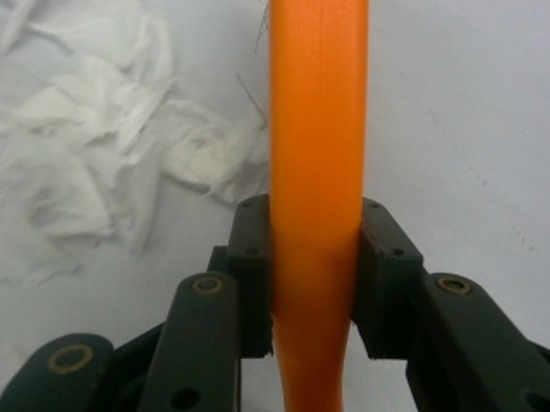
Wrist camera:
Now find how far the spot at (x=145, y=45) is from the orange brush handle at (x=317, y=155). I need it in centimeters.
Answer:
About 13.6 cm apart.
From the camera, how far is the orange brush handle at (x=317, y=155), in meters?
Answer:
It's 0.083 m away.
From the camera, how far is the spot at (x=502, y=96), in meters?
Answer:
Approximately 0.173 m.
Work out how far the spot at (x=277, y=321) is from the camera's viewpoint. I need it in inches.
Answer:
The camera is 3.7 in from the spot at (x=277, y=321).
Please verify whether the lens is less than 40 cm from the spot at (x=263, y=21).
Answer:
Yes
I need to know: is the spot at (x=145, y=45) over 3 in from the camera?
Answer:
Yes
